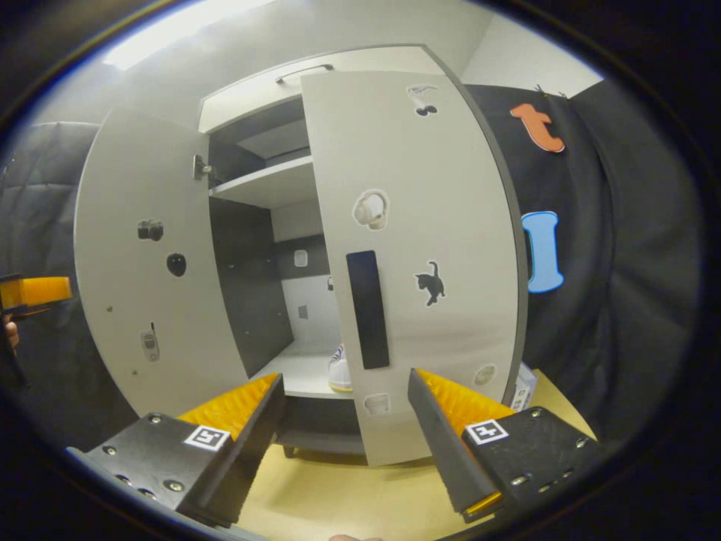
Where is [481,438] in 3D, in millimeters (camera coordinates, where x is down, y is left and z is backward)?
(69, -47, -60)

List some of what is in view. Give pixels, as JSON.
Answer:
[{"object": "pale grey shoe cabinet", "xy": [252, 98]}, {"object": "tan floor", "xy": [326, 503]}]

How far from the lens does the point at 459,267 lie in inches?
12.07

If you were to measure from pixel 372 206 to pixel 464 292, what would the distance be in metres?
0.180

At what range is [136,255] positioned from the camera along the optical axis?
21.1 cm

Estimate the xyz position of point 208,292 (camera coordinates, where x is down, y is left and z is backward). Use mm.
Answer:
(42, 257, -349)

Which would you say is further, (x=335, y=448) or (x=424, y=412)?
(x=335, y=448)

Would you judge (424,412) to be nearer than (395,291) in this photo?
Yes

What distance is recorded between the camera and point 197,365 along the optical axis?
11.25 inches

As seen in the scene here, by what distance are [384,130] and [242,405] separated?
362 millimetres

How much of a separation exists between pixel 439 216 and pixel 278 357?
1.670 ft

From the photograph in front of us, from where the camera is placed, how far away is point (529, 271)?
26.73 inches

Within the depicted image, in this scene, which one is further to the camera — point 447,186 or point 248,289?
point 248,289

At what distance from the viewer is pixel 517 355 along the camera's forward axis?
11.92 inches

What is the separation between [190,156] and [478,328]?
1.885ft

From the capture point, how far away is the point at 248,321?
46.3 cm

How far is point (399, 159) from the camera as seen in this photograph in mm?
288

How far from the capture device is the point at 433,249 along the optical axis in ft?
1.004
